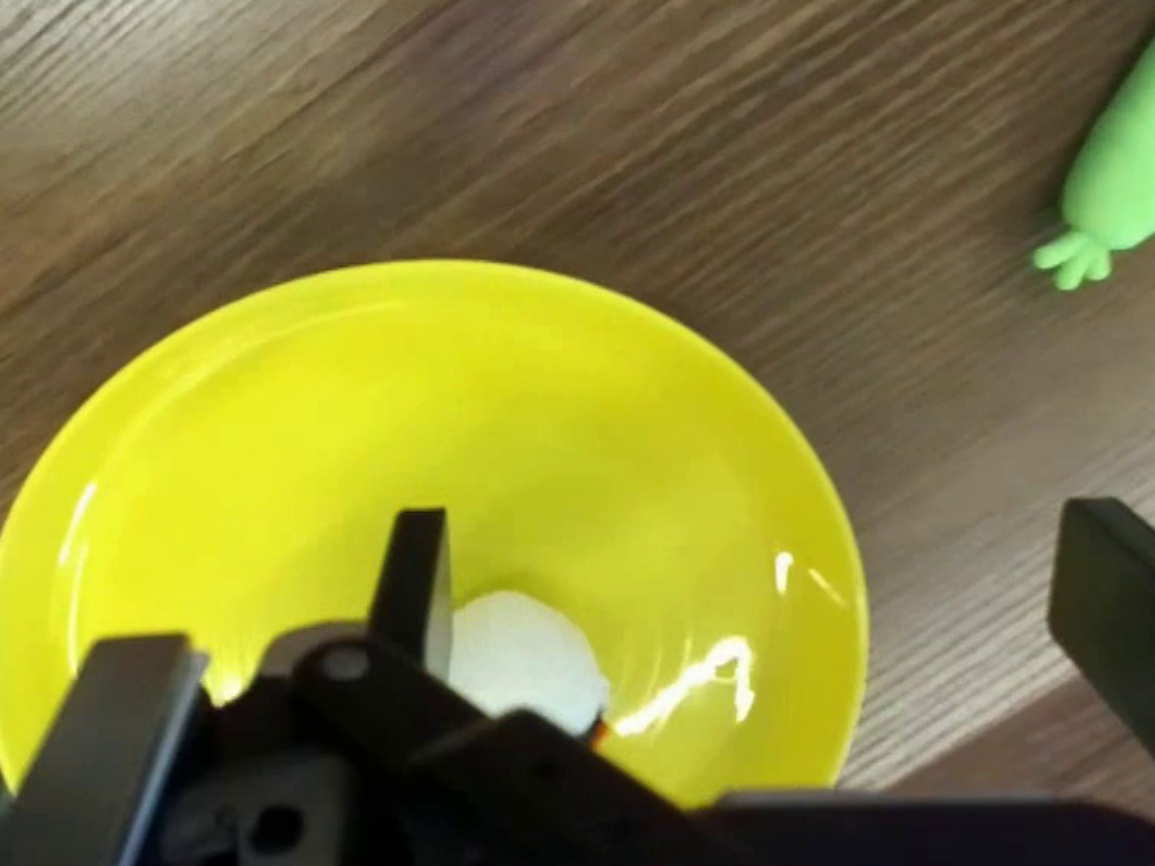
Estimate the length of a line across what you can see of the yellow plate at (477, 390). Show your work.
Actual size ≈ 17.0 cm
Edges: (11, 513), (853, 542)
Size in pixels = √((853 − 11)² + (542 − 513)²) = 842 px
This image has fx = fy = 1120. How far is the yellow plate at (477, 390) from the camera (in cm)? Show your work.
Distance from the camera = focal length × actual size ÷ size in pixels = 1120 × 17.0 ÷ 842 = 22.6 cm
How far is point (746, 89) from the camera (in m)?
0.223
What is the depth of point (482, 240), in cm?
22.8
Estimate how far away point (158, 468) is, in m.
0.229
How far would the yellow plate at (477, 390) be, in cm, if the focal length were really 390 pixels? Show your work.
Distance from the camera = focal length × actual size ÷ size in pixels = 390 × 17.0 ÷ 842 = 7.9 cm
